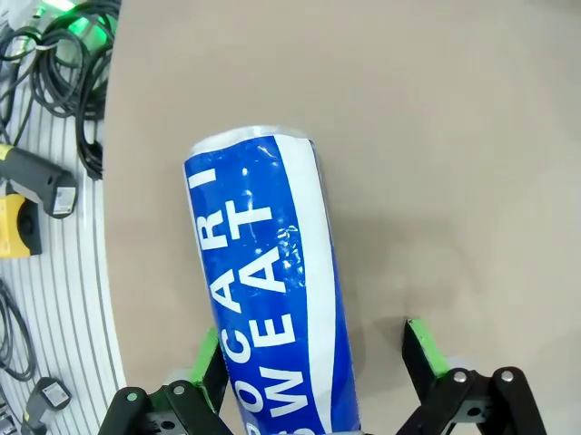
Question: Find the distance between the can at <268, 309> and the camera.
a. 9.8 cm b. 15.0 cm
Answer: a

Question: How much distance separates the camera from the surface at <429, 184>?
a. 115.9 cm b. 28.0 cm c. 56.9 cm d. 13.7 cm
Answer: d

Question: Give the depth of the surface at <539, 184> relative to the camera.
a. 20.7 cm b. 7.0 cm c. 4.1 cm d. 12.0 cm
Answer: d

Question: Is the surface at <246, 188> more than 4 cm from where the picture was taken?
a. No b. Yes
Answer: b

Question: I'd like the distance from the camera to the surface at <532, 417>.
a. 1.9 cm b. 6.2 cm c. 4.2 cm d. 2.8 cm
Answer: b

